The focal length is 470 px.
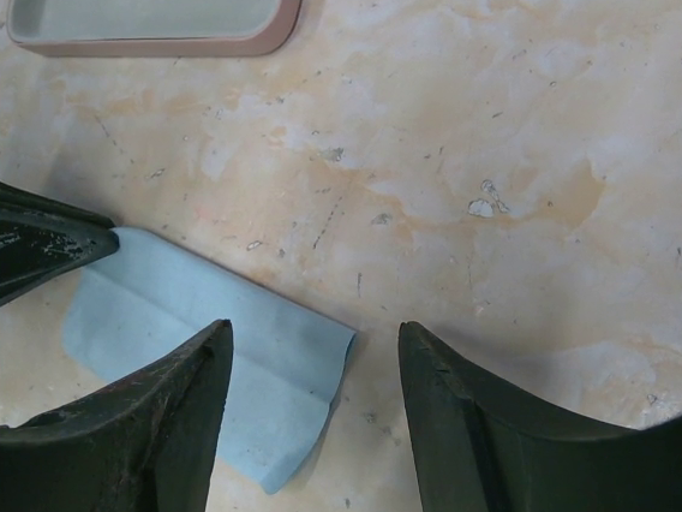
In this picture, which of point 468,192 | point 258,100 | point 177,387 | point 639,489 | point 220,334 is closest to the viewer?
point 639,489

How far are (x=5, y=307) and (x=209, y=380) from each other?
184 mm

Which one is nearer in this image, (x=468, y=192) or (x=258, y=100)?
(x=468, y=192)

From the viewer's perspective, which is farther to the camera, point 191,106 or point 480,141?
point 191,106

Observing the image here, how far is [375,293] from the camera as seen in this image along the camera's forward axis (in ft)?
0.54

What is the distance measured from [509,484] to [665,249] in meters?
0.10

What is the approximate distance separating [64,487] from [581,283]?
0.450ft

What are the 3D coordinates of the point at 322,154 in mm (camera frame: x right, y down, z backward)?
(-7, -38, -177)

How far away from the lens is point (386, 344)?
16.1cm

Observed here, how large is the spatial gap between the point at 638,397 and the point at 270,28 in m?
0.17

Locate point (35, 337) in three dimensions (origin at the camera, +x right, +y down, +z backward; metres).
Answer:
(-0.152, 0.040, -0.226)

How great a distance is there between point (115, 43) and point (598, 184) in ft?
0.66

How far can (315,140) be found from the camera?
0.585 feet

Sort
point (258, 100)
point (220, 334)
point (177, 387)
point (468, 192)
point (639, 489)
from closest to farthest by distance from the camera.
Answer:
point (639, 489) → point (177, 387) → point (220, 334) → point (468, 192) → point (258, 100)

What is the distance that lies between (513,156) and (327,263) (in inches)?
2.83

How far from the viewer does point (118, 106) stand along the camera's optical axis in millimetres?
219

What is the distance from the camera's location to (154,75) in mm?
212

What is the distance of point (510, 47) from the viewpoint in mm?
155

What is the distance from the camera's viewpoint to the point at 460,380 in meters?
0.10

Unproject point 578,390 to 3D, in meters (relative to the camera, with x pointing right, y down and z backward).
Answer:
(0.070, 0.039, -0.138)

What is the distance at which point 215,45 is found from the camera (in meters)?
0.19

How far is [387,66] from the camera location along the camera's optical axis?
0.558 ft

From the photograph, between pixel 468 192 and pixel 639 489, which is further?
pixel 468 192
